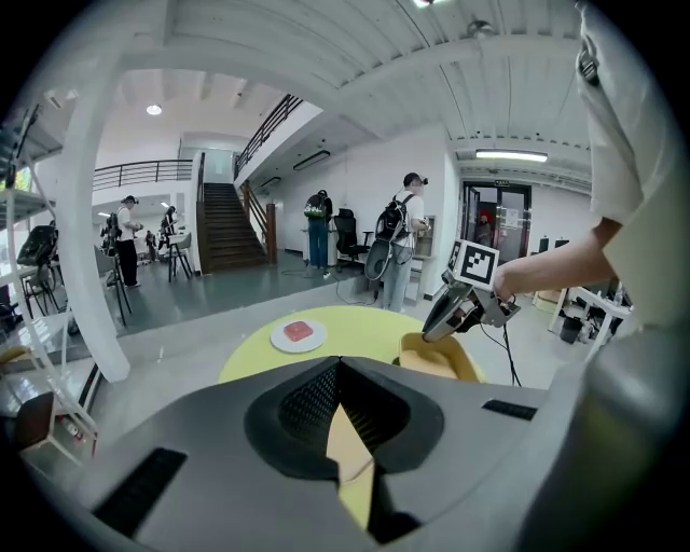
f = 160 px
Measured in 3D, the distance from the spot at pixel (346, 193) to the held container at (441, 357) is 3.48 m.
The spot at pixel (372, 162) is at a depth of 2.62 m.
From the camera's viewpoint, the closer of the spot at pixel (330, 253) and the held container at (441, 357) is the held container at (441, 357).
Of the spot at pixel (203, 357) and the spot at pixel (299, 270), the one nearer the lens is the spot at pixel (203, 357).
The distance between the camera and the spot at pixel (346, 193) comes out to 3.19 m.
